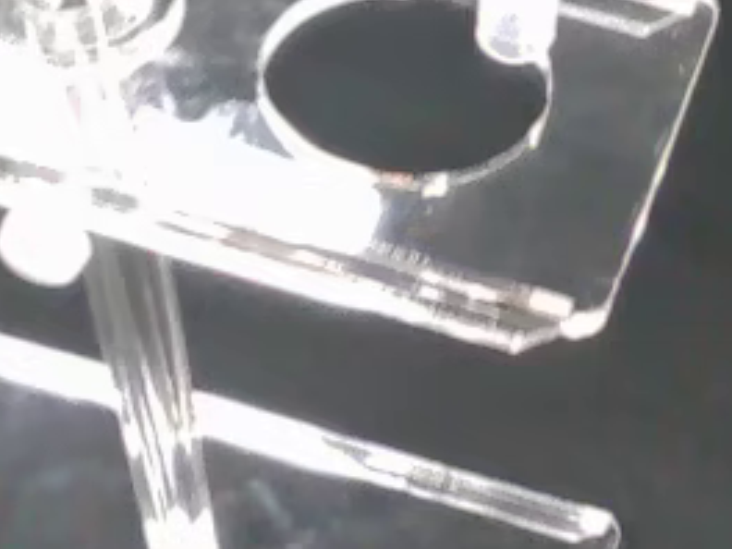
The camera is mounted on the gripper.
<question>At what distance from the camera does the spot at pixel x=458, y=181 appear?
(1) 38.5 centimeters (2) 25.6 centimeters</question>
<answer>(2)</answer>
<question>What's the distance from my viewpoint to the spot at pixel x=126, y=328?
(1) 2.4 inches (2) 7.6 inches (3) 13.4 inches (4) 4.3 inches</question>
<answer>(3)</answer>
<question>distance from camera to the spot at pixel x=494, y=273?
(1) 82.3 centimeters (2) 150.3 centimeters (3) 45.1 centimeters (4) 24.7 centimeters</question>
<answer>(4)</answer>
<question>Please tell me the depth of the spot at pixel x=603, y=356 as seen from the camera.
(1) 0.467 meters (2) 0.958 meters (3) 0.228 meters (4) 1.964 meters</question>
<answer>(1)</answer>
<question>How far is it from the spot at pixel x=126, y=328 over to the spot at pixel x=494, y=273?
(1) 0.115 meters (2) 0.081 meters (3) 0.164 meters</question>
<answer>(1)</answer>
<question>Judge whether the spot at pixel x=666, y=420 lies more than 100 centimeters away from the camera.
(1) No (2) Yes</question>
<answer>(1)</answer>
